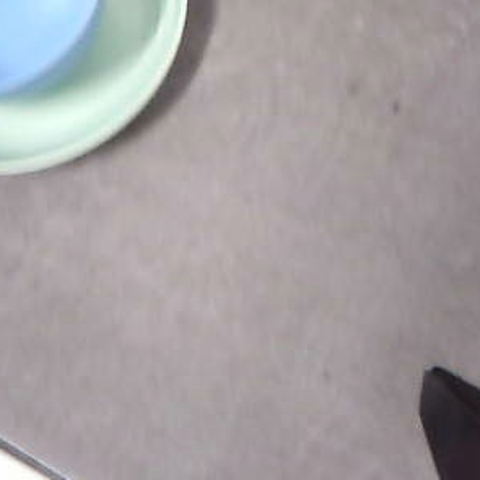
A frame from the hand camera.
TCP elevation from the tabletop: 25.9 centimetres.
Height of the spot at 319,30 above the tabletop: 0.0 centimetres.
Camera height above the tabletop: 38.4 centimetres.
